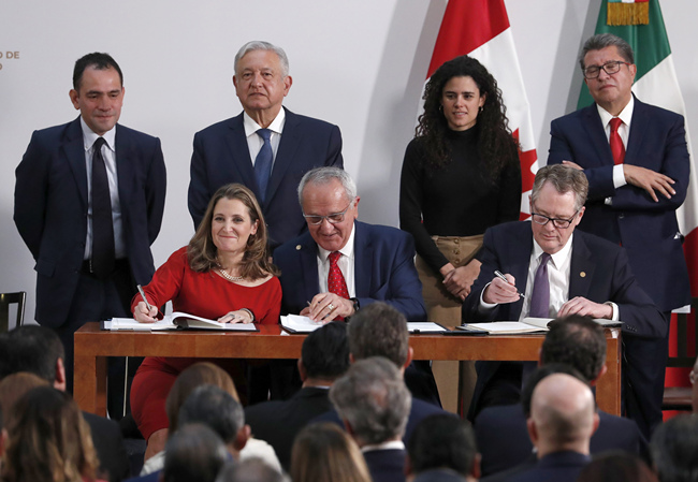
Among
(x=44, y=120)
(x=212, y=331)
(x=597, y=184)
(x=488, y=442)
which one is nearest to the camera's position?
(x=488, y=442)

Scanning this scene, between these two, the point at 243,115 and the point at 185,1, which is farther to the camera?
the point at 185,1

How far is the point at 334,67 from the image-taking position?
1240 centimetres

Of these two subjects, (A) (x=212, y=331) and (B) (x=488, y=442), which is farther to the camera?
(A) (x=212, y=331)

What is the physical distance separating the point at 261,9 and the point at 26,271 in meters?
2.22

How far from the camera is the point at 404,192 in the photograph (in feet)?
34.8

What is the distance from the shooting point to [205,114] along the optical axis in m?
12.4

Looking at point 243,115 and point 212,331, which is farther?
point 243,115

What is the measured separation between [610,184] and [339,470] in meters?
5.86

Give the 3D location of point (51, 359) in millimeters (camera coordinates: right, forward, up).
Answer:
(-926, 6180, -367)

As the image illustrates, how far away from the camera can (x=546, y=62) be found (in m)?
12.5

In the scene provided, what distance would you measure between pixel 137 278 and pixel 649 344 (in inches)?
102

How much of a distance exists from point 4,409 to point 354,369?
101 centimetres

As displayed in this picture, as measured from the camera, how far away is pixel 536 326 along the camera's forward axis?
8086 mm

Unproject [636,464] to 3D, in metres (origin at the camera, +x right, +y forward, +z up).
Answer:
(0.59, 4.10, -0.46)

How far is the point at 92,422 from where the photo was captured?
5.74 meters

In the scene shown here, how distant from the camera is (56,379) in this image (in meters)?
6.29

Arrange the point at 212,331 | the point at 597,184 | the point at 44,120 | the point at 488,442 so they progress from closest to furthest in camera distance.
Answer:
the point at 488,442 → the point at 212,331 → the point at 597,184 → the point at 44,120

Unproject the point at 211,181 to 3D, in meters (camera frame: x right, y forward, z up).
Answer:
(-0.70, 10.09, 0.30)

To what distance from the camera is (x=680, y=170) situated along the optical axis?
32.8ft

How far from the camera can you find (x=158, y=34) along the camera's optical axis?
12.3 m

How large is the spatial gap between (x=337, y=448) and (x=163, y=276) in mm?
4826

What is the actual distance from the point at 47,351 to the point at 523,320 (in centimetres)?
285
